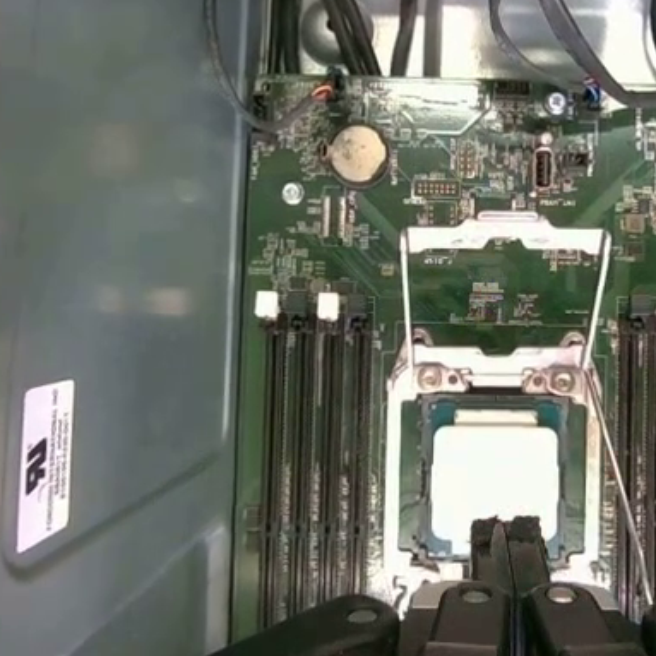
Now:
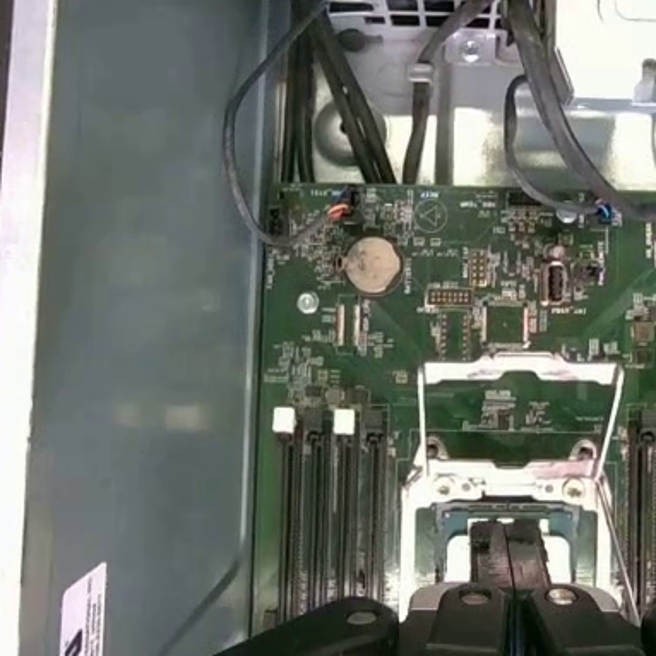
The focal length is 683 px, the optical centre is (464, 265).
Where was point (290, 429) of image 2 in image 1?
[273, 314]
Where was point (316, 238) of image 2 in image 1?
[301, 130]
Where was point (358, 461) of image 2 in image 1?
[343, 352]
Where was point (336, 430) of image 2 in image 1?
[320, 315]
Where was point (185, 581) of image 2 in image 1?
[162, 444]
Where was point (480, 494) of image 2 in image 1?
[467, 385]
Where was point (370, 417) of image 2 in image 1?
[354, 301]
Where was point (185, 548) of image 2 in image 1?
[162, 411]
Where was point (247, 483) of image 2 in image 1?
[230, 373]
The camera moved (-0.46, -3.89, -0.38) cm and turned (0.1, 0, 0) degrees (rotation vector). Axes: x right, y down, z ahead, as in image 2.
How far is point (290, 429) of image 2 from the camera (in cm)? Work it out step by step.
Same point in image 1: (273, 314)
Lens distortion: small
Corrected for the turn = (273, 314) rotated by (-0.1, 0, 0) degrees = (273, 315)
Disparity in y = 315 - 429 = -114 px
Pixels from centre = 315 - 265 = 50 px
Depth = (focal length × move down - pixels from centre × move ahead) / disparity = (683 × (-3.89) - 50 × (-0.38)) / (-114) = (-2656.87 - (-19)) / (-114) = -2637.87 / (-114) = 23.1 cm
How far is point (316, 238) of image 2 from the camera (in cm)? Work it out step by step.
Same point in image 1: (301, 130)
Lens distortion: small
Corrected for the turn = (301, 130) rotated by (-0.1, 0, 0) degrees = (301, 131)
Disparity in y = 131 - 238 = -107 px
Pixels from centre = 131 - 265 = -134 px
Depth = (focal length × move down - pixels from centre × move ahead) / disparity = (683 × (-3.89) - (-134) × (-0.38)) / (-107) = (-2656.87 - 50.92) / (-107) = -2707.79 / (-107) = 25.3 cm
